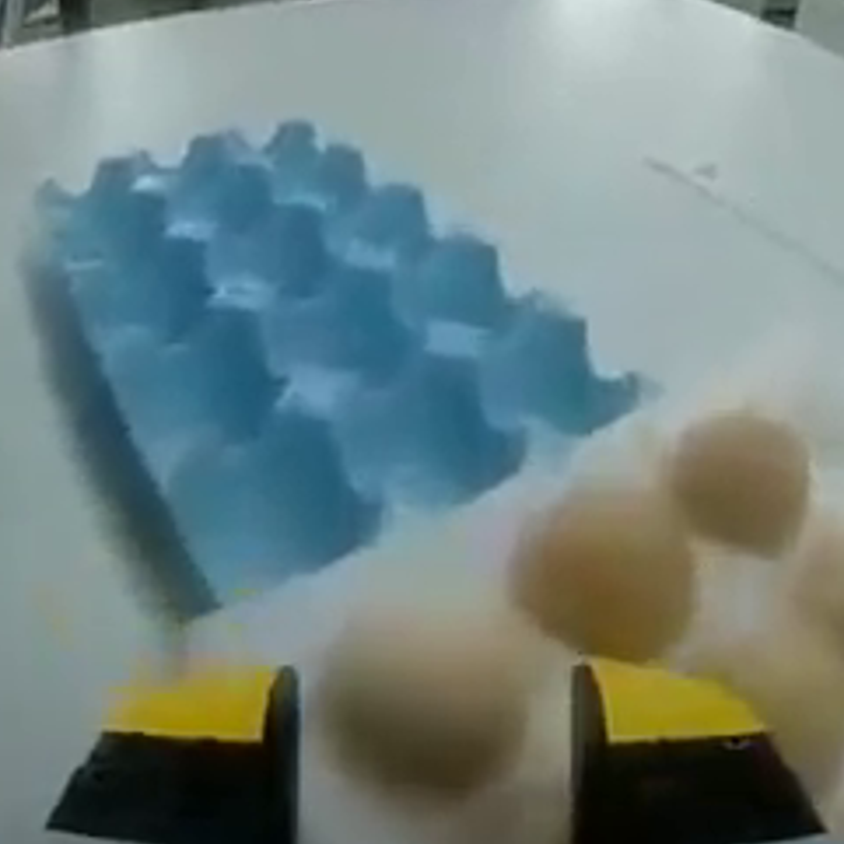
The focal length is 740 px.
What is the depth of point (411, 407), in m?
0.213
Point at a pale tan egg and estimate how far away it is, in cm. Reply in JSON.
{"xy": [607, 562], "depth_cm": 15.2}
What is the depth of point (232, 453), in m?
0.191
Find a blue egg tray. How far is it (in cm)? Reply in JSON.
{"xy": [295, 369], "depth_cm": 21.5}
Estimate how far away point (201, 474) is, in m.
0.182
